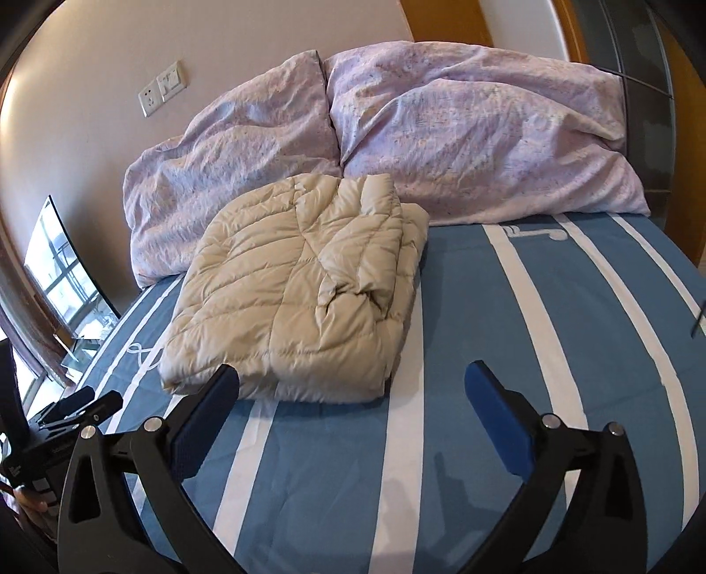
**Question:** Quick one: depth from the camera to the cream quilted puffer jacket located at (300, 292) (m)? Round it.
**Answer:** 0.22 m

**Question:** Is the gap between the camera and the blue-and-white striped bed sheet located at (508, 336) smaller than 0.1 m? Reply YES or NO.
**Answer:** NO

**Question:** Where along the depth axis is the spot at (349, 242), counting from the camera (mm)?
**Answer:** 248 mm

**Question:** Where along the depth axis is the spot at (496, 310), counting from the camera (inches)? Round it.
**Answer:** 10 in

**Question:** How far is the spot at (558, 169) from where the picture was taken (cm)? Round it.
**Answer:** 29 cm

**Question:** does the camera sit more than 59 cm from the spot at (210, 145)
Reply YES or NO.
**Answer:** NO

